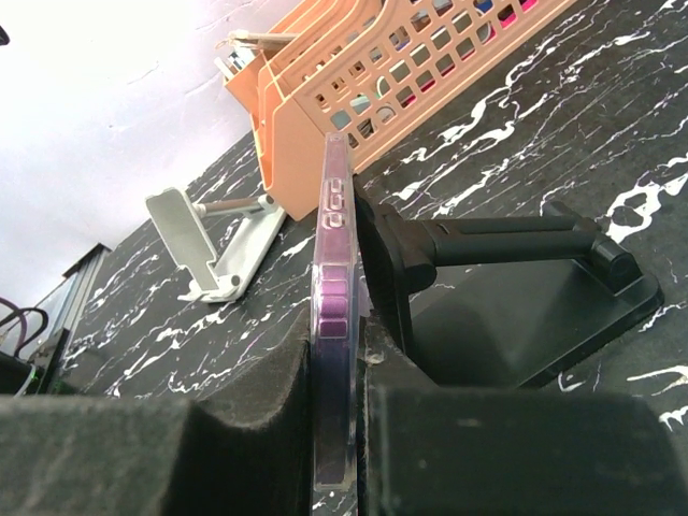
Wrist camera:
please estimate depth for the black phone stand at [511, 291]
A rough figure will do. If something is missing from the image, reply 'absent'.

9 inches.

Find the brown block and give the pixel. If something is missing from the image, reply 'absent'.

absent

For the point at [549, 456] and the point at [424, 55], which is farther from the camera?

The point at [424, 55].

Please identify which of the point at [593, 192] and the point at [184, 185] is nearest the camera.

The point at [593, 192].

